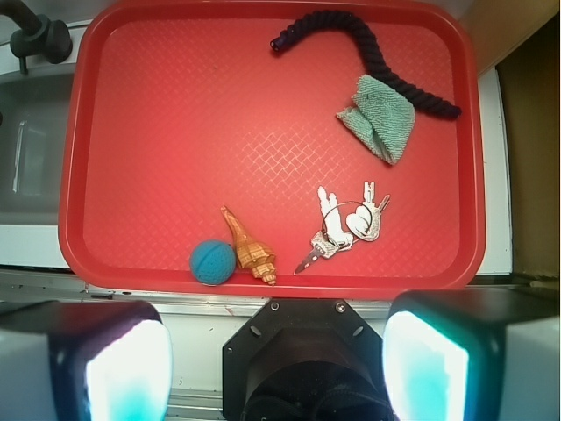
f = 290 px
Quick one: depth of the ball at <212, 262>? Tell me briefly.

Looking through the camera, the ball at <212, 262> is about 26 centimetres away.

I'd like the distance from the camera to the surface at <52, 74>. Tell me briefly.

The surface at <52, 74> is at a depth of 33 centimetres.

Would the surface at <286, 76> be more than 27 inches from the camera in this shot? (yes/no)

No

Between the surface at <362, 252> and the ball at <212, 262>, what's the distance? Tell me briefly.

The distance of the surface at <362, 252> from the ball at <212, 262> is about 15 centimetres.

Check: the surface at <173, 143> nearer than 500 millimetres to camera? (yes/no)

Yes

